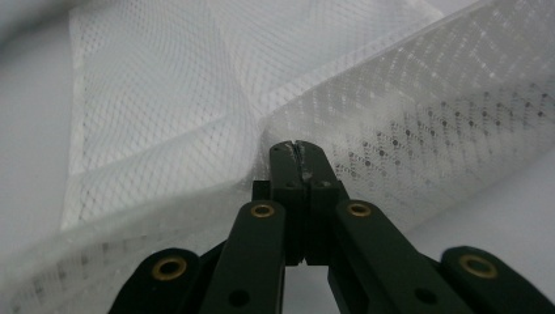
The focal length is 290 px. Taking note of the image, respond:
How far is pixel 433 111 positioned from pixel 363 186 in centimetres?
4.7

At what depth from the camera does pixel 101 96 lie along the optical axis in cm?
23.3

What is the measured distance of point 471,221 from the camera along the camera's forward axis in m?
0.135

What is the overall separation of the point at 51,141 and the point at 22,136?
0.114ft

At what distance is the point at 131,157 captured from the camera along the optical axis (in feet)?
0.622

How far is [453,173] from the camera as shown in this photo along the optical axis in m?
0.123

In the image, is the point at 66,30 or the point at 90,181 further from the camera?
the point at 66,30

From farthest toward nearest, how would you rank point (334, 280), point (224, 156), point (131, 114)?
point (131, 114) → point (224, 156) → point (334, 280)

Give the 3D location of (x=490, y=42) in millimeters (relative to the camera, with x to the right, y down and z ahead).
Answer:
(100, -53, 132)

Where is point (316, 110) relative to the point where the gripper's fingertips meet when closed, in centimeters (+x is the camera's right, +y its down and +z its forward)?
(1.1, -3.0, 3.0)

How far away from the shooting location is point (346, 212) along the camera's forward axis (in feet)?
0.234

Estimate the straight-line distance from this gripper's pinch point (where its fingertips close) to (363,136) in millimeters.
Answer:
36

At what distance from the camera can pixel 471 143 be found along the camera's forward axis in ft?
0.404

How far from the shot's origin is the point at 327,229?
0.078 m

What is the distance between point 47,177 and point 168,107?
0.333ft

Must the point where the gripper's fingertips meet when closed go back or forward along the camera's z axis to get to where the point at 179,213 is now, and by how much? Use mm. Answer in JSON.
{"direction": "forward", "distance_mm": 28}

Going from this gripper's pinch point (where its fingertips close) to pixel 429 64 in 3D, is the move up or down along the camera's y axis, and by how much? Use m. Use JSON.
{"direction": "up", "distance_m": 0.050}

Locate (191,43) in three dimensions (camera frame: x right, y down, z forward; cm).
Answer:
(-7.3, -9.7, 24.2)

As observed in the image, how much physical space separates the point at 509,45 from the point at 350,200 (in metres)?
0.123

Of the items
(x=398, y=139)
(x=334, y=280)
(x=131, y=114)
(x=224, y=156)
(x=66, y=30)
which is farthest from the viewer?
(x=66, y=30)

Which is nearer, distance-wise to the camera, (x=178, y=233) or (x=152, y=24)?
(x=178, y=233)

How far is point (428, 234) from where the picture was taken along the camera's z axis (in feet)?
0.402

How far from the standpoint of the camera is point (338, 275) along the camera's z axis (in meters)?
0.073

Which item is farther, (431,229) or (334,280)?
(431,229)

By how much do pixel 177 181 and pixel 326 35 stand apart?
0.495 feet

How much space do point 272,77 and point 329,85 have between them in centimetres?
6.8

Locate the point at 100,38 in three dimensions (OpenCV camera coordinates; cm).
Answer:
(-17.7, -11.8, 28.2)
